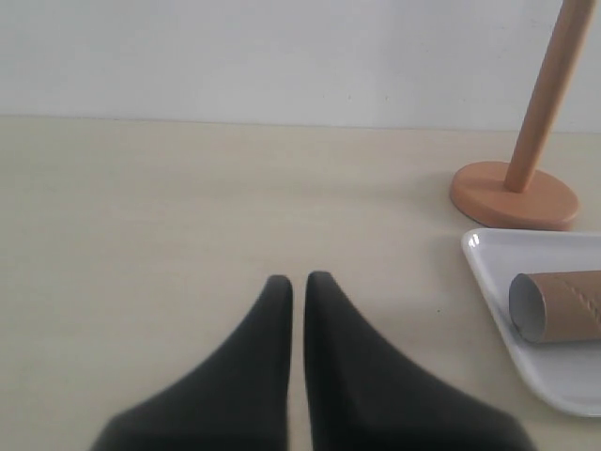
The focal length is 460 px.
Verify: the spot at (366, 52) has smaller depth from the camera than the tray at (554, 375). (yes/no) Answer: No.
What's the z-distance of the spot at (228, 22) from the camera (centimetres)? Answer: Approximately 60.4 centimetres.
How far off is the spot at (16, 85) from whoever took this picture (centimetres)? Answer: Approximately 65.0 centimetres.
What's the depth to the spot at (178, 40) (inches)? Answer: Approximately 24.3 inches.
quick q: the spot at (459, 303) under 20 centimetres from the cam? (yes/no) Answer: No.
